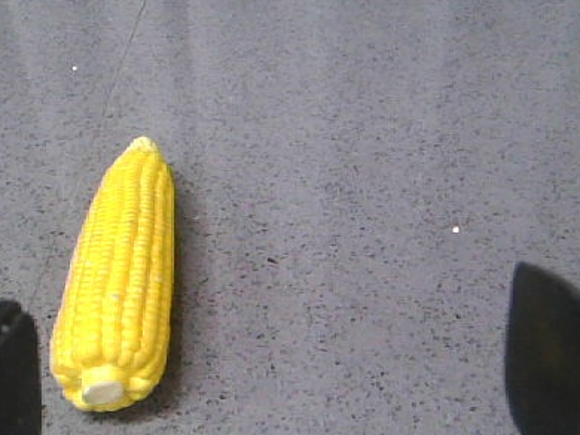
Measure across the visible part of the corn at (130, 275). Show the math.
Real size ≈ 4.8 cm
Endpoints: (70, 266), (173, 282)
Size in the image = sqrt((173 - 70)^2 + (282 - 266)^2) = 104 px
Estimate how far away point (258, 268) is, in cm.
39.3
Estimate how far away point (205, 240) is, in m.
0.412
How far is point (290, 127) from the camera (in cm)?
50.5
